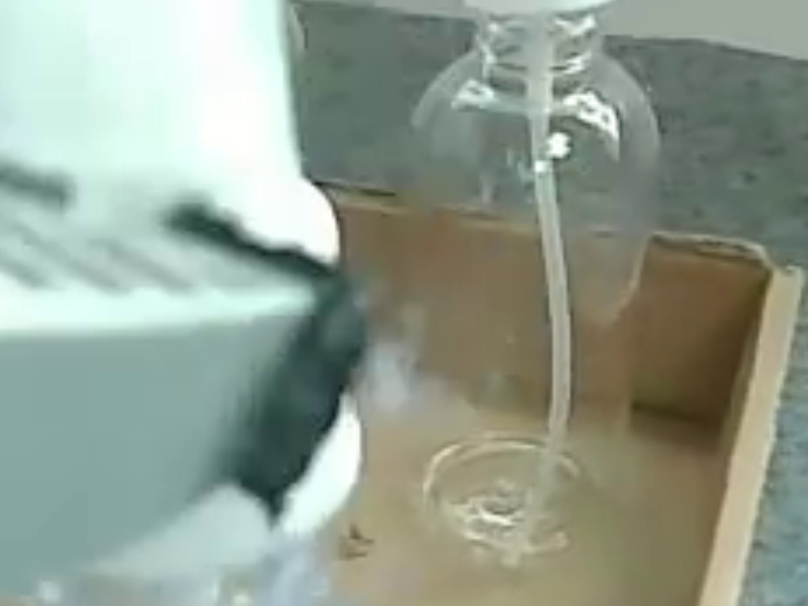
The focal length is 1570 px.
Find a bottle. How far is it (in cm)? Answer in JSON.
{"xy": [536, 131], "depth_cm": 24.6}
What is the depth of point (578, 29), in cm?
23.6
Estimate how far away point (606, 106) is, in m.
0.246
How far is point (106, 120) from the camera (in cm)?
8.0
